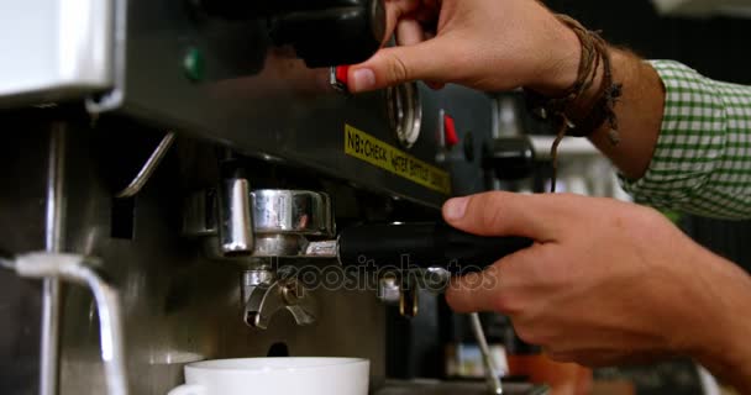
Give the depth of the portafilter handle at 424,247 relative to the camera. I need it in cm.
61.6
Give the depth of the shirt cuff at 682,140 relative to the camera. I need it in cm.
93.5
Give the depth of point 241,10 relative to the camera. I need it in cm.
53.0
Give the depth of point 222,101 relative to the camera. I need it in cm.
53.6
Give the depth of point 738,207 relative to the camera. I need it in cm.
100.4
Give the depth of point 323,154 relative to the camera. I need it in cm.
61.8
